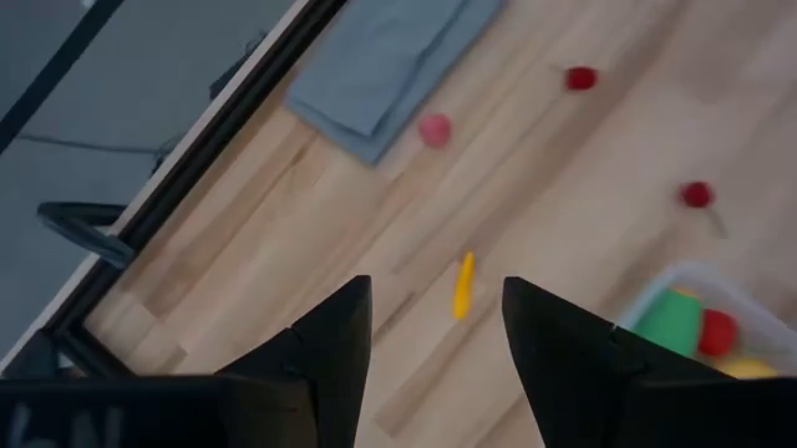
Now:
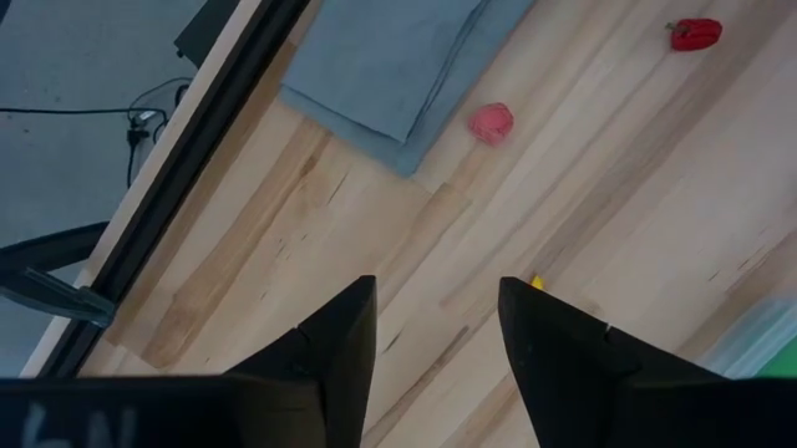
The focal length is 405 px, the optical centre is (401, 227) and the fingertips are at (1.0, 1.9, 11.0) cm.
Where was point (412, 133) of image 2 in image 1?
[377, 132]
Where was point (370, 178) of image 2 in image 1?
[344, 167]
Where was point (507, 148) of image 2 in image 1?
[448, 150]
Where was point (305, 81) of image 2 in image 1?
[305, 92]
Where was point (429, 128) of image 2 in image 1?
[390, 128]
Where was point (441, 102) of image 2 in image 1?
[401, 110]
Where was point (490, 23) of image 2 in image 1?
[439, 57]
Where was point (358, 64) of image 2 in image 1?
[342, 82]
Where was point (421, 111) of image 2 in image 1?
[384, 115]
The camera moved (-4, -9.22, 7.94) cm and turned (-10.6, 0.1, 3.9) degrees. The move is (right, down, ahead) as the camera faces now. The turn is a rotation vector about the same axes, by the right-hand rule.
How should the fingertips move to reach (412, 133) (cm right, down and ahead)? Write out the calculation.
Match in image 1: (377, 132)
Lens distortion: small
Without the rotation = (377, 132) rotated by (10.6, -0.1, -3.9) degrees = (365, 50)
Disparity in y = 50 - 133 = -83 px
Pixels from centre = 50 - 227 = -177 px
Depth = (focal length · move down - pixels from centre · move ahead) / disparity = (405 · (-9.22) - (-177) · 7.94) / (-83) = (-3734.1 - (-1405.38)) / (-83) = -2328.72 / (-83) = 28.1 cm
Right of the camera = (x - centre x) · depth / focal length = (412 - 401) · 28.1 / 405 = 0.8 cm
Down from the camera = (y - centre y) · depth / focal length = (133 - 227) · 28.1 / 405 = -6.5 cm
Offset = (right, down, depth) - fingertips = (0.8, -6.5, 28.1) - (1.0, 1.9, 11.0) = (-0.2, -8.4, 17.1) cm
Would the fingertips close on that exact spot? no
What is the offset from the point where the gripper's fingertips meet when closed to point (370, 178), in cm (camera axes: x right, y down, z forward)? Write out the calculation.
Match in image 1: (344, 167)
Lens distortion: small
Without the rotation = (344, 167) rotated by (10.6, -0.1, -3.9) degrees = (334, 92)
Disparity in y = 92 - 178 = -86 px
Pixels from centre = 92 - 227 = -135 px
Depth = (focal length · move down - pixels from centre · move ahead) / disparity = (405 · (-9.22) - (-135) · 7.94) / (-86) = (-3734.1 - (-1071.9)) / (-86) = -2662.2 / (-86) = 31.0 cm
Right of the camera = (x - centre x) · depth / focal length = (370 - 401) · 31.0 / 405 = -2.4 cm
Down from the camera = (y - centre y) · depth / focal length = (178 - 227) · 31.0 / 405 = -3.8 cm
Offset = (right, down, depth) - fingertips = (-2.4, -3.8, 31.0) - (1.0, 1.9, 11.0) = (-3.4, -5.7, 20.0) cm
Would the fingertips close on that exact spot? no
